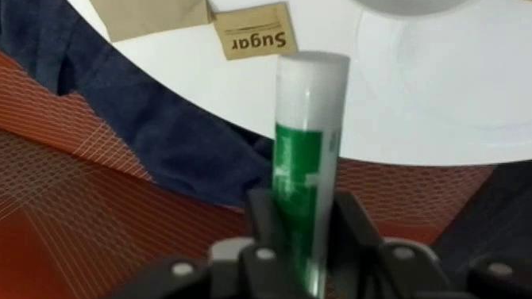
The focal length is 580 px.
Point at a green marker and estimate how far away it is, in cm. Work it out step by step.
Position in the image: (303, 174)
Opposite edges: (272, 171), (335, 178)
Size in pixels = √((335 - 272)² + (178 - 171)²) = 63 px
Real size ≈ 1.6 cm
Depth = focal length · real size / size in pixels = 580 · 1.6 / 63 = 14.7 cm
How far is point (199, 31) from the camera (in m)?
0.488
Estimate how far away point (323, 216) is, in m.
0.153
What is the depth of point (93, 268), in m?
1.044
